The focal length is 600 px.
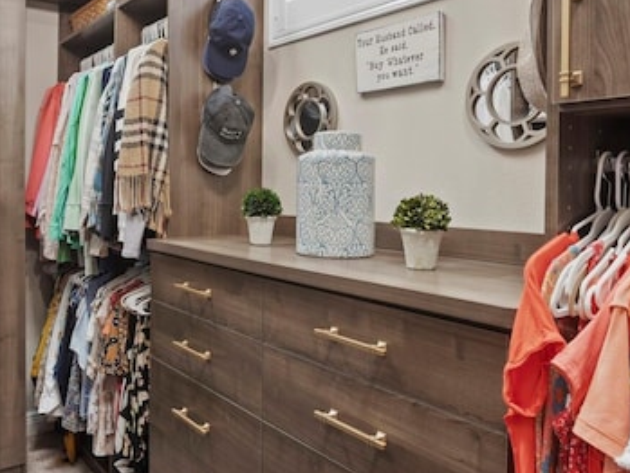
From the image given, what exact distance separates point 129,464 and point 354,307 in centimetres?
146

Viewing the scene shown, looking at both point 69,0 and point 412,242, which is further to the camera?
point 69,0

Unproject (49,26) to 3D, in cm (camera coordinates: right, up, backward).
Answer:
(-134, 107, -281)

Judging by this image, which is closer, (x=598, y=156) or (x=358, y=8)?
(x=598, y=156)

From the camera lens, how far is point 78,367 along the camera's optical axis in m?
2.40

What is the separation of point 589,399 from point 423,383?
11.5 inches

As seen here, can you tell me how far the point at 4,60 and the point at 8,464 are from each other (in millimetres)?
1694

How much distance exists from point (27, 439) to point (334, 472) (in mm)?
2094

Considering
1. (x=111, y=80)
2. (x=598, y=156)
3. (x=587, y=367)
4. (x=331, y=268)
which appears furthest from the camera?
(x=111, y=80)

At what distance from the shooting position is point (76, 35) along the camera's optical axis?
262 cm

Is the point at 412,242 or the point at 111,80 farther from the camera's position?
the point at 111,80

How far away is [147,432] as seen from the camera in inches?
81.8

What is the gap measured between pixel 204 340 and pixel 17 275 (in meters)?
1.23

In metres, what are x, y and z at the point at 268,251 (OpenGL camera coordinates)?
(-0.13, -0.04, -1.61)

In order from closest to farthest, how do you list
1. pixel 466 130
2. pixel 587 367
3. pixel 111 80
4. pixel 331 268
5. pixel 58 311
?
pixel 587 367 < pixel 331 268 < pixel 466 130 < pixel 111 80 < pixel 58 311

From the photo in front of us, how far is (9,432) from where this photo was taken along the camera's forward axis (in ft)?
7.98

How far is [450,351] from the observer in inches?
41.5

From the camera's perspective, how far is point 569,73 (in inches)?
37.3

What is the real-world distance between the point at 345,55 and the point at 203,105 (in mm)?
500

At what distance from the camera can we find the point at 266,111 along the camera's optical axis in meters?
2.14

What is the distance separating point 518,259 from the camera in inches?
58.7

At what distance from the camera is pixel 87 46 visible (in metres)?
2.79

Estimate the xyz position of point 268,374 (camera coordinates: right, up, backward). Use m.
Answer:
(-0.12, -0.32, -1.42)
